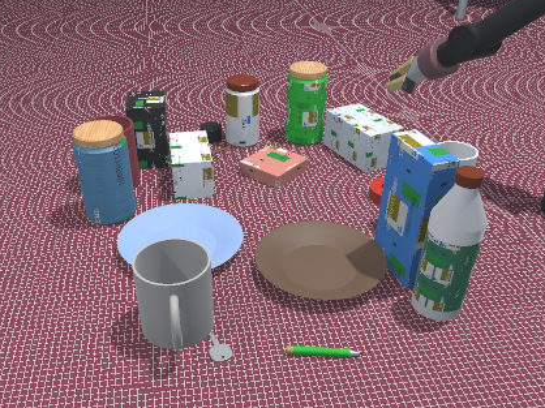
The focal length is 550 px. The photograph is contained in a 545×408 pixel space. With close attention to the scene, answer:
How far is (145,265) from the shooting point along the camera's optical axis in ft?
2.163

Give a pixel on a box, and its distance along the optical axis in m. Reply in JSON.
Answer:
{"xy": [411, 198], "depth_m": 0.704}

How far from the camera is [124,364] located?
24.42 inches

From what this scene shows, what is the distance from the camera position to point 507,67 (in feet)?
5.125

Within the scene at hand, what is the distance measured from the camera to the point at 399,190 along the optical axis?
0.728 meters

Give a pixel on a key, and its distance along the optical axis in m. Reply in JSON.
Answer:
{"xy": [219, 351], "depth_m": 0.639}

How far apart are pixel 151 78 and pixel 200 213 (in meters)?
0.700

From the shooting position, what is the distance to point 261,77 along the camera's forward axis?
1469 mm

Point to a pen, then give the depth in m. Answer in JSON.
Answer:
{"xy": [321, 351], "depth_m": 0.636}

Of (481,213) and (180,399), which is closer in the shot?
(180,399)

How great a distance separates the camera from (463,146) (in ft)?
3.038

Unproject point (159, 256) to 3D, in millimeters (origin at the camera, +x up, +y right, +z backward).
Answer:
(-65, -140, -672)

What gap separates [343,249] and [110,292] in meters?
0.340

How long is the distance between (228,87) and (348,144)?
0.251 m

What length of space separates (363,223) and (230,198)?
0.228 m

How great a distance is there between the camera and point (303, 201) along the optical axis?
36.99 inches

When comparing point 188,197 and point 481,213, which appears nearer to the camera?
point 481,213

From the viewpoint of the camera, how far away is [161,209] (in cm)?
87.3

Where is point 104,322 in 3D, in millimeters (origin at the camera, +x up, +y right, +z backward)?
(-150, -212, -677)
